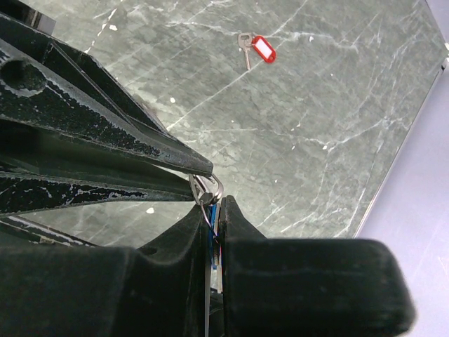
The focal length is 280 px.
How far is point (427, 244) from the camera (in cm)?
53.8
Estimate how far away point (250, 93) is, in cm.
43.5
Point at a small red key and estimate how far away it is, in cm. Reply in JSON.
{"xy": [261, 45], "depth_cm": 42.4}
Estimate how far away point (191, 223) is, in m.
0.100
